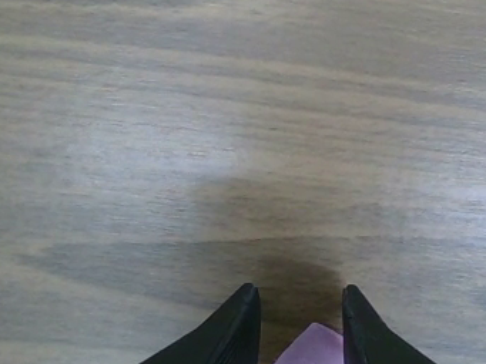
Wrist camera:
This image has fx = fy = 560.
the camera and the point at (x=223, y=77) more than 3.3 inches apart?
Yes.
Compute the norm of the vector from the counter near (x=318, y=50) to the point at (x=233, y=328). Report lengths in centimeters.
Just about 7.7 centimeters.
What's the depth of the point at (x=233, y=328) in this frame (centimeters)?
It's 10.8 centimeters away.
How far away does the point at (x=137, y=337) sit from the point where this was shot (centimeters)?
Roughly 15.5 centimeters from the viewpoint.
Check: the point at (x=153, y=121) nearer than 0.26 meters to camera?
Yes.
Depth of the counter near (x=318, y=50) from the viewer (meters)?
Maybe 0.146 meters.
